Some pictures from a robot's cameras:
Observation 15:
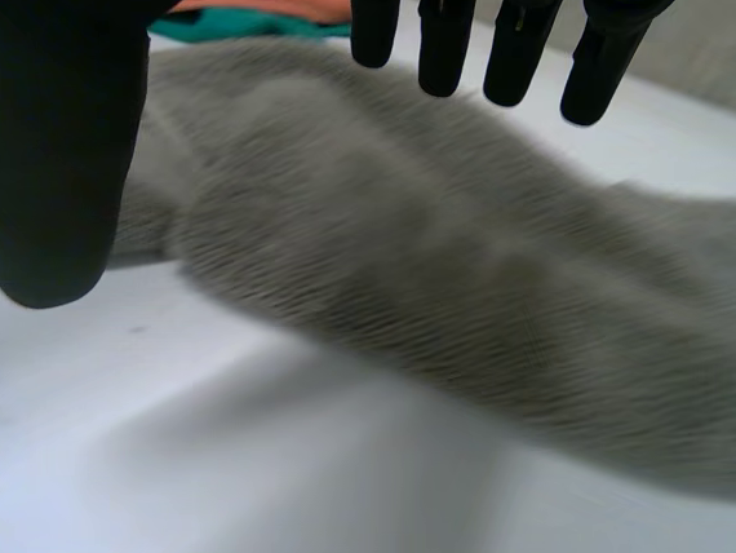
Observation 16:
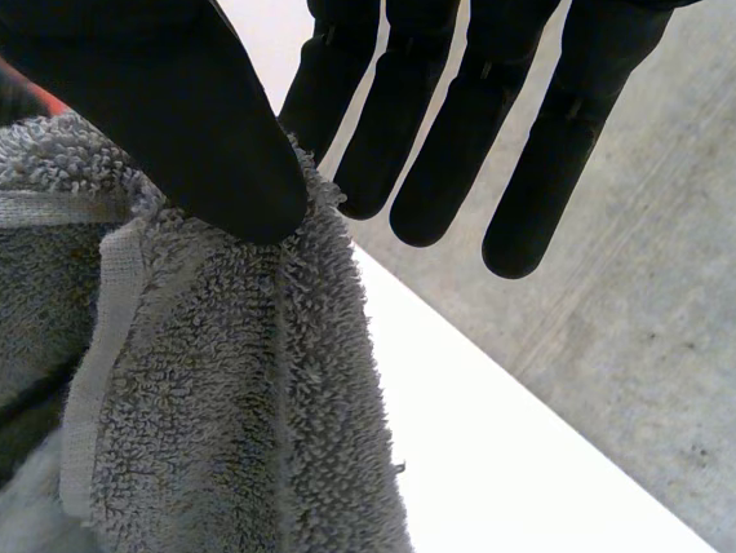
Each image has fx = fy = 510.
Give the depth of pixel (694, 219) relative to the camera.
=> Maybe 58.6cm.
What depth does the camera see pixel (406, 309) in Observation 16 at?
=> Roughly 69.9cm.
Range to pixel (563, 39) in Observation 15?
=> Pixel (563, 39) in Observation 15 sits about 68.0cm away.
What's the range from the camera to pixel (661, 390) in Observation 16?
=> Approximately 60.1cm.
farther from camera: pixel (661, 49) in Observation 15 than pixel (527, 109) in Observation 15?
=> yes
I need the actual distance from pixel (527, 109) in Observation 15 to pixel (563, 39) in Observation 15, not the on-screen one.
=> They're about 29.5cm apart.
